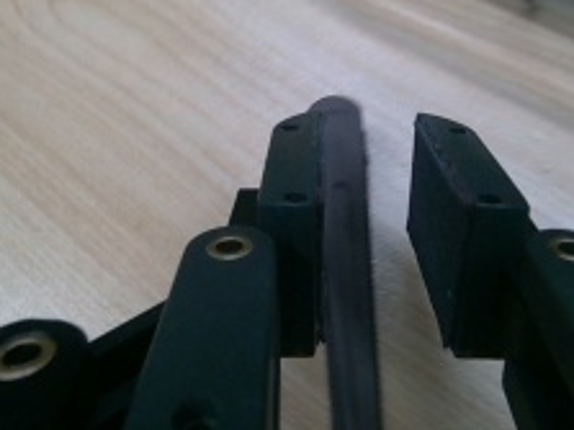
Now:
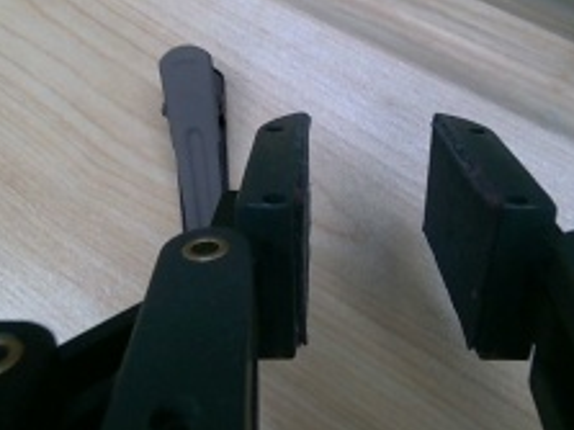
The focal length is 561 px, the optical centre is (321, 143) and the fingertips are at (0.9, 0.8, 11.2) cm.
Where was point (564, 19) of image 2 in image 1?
out of view
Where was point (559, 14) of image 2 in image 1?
out of view
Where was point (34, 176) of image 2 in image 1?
[162, 222]
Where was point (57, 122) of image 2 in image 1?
[188, 168]
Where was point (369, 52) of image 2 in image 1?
[519, 116]
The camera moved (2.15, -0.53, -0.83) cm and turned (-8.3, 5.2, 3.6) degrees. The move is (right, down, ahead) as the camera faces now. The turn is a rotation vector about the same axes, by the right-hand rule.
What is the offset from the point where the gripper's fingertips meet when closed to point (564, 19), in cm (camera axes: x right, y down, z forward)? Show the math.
Match in image 1: out of view, so can't triangulate
Depth by eye ≈ 14.3 cm
Right of the camera = (x − centre x) × depth / focal length = (564 − 321) × 14.3 / 561 = 6.2 cm
Down from the camera = (y − centre y) × depth / focal length = (19 − 143) × 14.3 / 561 = -3.2 cm
From the fingertips = (right, down, depth) − fingertips = (6.2, -3.2, 14.3) − (0.9, 0.8, 11.2) = (5.3, -4.0, 3.1) cm
Would the fingertips close on that exact spot? no
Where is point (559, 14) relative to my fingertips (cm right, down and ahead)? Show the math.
Match in image 1: out of view, so can't triangulate
Depth by eye ≈ 14.3 cm
Right of the camera = (x − centre x) × depth / focal length = (559 − 321) × 14.3 / 561 = 6.1 cm
Down from the camera = (y − centre y) × depth / focal length = (14 − 143) × 14.3 / 561 = -3.3 cm
From the fingertips = (right, down, depth) − fingertips = (6.1, -3.3, 14.3) − (0.9, 0.8, 11.2) = (5.2, -4.1, 3.1) cm
Would the fingertips close on that exact spot? no
